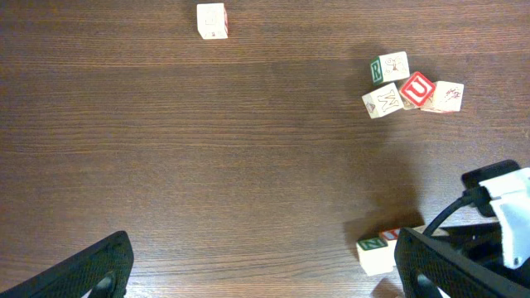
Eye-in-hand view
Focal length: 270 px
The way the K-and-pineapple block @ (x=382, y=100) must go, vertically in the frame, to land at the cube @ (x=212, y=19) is up.
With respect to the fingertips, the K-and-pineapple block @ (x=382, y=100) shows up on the right side of the frame.
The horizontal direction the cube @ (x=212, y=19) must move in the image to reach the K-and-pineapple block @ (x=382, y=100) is right.
